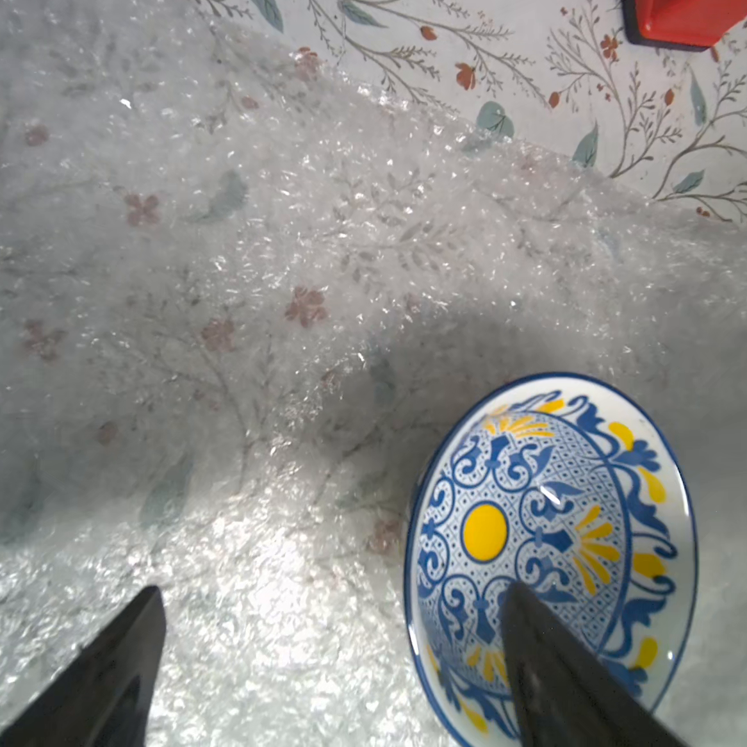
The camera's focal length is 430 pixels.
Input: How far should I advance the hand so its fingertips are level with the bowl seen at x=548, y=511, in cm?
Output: 8.0 cm
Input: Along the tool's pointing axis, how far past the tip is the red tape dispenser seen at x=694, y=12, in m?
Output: 0.207 m
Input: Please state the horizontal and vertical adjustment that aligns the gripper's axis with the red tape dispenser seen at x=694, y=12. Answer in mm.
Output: right by 185 mm / up by 138 mm
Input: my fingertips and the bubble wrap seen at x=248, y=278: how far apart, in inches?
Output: 4.4 in
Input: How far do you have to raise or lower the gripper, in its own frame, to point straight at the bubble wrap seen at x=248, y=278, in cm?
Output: up by 3.9 cm
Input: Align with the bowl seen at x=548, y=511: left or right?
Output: right
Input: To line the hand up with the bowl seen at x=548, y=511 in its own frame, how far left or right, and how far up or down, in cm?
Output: right by 9.7 cm / down by 5.4 cm
